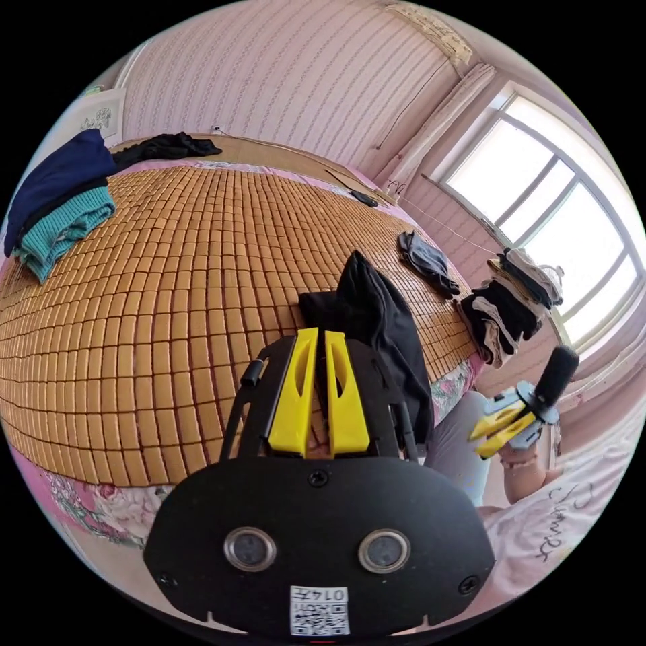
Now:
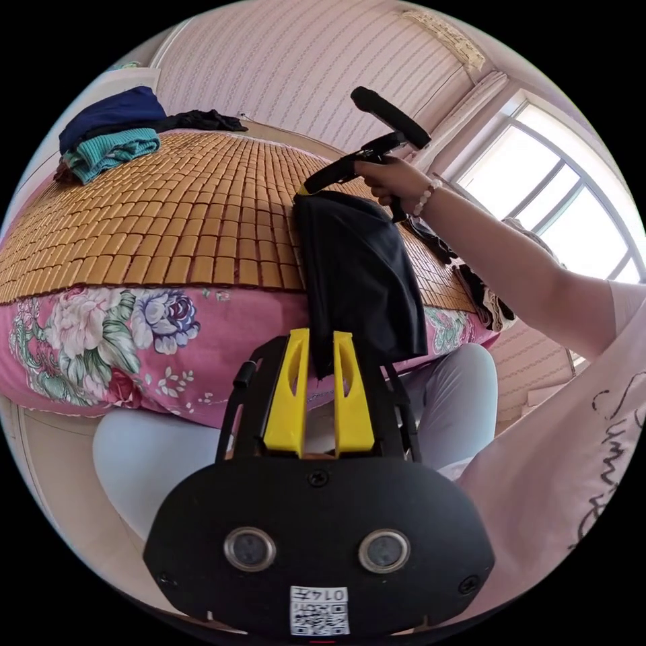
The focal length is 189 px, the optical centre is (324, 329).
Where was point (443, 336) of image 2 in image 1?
[446, 405]
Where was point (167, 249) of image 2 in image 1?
[170, 435]
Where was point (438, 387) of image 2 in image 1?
[438, 441]
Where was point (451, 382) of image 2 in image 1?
[451, 437]
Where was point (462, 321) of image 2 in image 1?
[464, 374]
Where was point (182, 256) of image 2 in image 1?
[189, 442]
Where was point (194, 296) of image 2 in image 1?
hidden
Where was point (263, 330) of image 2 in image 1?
hidden
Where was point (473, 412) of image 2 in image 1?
[469, 464]
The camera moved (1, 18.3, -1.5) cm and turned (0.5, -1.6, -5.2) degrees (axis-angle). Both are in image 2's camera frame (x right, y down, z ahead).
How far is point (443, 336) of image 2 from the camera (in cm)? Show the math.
Same point in image 1: (446, 405)
Lens distortion: too large to triangulate
Depth ≈ 36.2 cm
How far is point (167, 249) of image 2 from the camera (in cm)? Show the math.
Same point in image 1: (170, 435)
Lens distortion: too large to triangulate
Depth ≈ 15.6 cm
